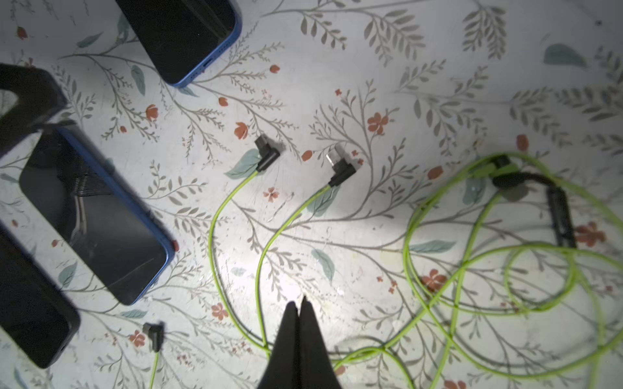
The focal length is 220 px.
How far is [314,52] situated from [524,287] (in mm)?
195

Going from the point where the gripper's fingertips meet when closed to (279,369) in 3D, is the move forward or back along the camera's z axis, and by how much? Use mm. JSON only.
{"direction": "back", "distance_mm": 33}

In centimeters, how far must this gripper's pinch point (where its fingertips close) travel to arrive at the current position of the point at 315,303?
7.3

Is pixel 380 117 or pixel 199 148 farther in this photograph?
pixel 199 148

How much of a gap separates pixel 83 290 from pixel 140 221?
98 mm

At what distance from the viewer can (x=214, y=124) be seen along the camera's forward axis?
0.165m

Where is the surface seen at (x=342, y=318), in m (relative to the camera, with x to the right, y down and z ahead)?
(0.030, 0.087, 0.160)

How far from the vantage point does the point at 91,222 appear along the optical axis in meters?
0.181

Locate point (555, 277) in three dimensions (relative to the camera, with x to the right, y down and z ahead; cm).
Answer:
(15.5, 4.9, 13.4)

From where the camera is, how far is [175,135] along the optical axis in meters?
0.171

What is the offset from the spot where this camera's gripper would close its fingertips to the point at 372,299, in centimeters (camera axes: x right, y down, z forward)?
(5.0, 2.1, 5.9)

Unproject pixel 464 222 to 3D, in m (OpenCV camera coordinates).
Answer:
(0.105, 0.019, 0.140)

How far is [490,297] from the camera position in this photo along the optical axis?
14.1 cm

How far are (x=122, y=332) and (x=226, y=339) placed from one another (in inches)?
3.99

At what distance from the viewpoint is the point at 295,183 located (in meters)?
0.157

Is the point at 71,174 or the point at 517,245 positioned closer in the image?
the point at 517,245

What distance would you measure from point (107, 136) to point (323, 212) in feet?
0.617

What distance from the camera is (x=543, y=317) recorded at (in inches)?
5.39

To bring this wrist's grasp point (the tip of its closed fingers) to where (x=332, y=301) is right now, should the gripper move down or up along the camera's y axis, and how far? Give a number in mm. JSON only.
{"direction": "down", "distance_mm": 25}

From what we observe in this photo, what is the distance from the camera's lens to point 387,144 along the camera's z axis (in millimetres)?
144

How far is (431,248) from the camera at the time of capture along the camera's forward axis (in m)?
0.145

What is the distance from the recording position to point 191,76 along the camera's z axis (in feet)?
0.532

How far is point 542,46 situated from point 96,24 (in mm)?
312

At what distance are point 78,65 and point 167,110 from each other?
0.296 ft

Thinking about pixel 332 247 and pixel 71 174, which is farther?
pixel 71 174
